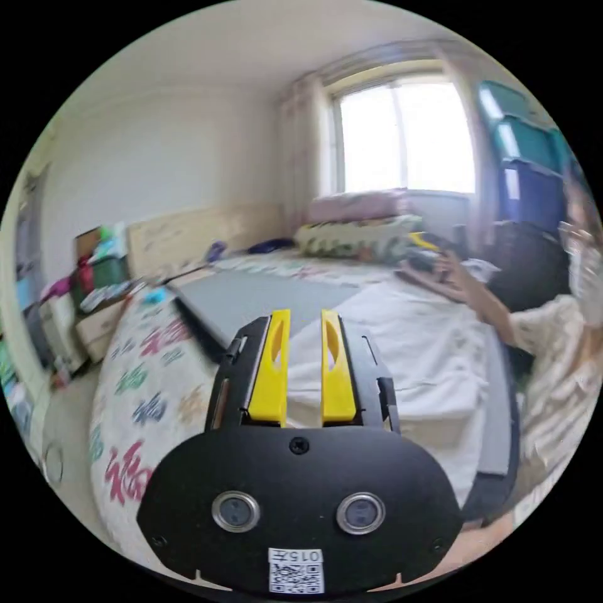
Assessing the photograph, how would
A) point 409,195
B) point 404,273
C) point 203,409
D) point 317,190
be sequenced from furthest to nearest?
1. point 317,190
2. point 409,195
3. point 404,273
4. point 203,409

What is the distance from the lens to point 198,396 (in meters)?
0.410

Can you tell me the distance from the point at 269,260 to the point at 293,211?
5.064 ft

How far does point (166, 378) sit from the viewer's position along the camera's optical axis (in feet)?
1.537

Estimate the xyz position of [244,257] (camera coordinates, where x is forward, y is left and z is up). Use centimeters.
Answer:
(259.9, 91.2, 78.7)

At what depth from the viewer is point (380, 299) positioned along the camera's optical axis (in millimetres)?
825

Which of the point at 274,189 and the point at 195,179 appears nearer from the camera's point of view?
the point at 195,179

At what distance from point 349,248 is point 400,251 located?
20.28 inches

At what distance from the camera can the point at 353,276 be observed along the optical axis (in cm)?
121.7

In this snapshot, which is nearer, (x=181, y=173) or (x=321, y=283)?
(x=321, y=283)

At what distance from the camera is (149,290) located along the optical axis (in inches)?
61.66

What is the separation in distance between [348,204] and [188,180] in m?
2.551

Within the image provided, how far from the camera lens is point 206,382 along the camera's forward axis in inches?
18.07

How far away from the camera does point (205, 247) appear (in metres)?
2.525

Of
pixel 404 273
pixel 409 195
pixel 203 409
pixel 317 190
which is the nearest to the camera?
pixel 203 409

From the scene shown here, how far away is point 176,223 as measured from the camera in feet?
7.080

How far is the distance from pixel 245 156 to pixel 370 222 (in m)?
2.765

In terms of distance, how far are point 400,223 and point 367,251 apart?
0.409m

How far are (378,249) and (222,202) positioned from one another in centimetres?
267.2

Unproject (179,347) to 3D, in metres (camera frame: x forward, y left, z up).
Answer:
(0.625, 0.513, -0.163)

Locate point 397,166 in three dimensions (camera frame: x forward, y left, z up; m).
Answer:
(1.884, -1.402, 2.080)

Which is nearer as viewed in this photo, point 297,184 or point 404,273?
point 404,273

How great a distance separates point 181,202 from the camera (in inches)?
83.58
